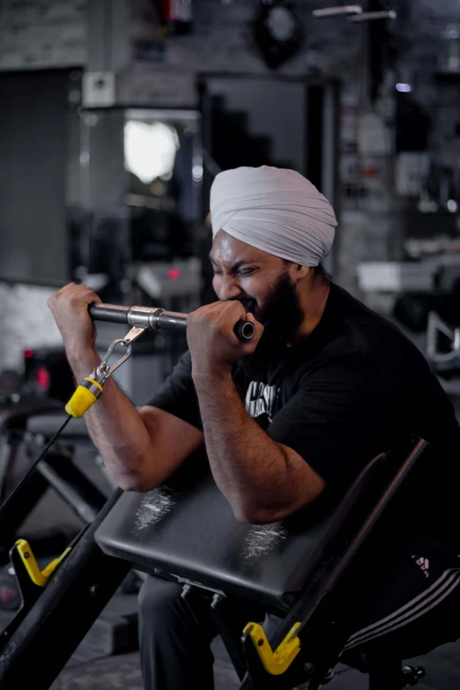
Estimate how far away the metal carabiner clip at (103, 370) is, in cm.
251.7
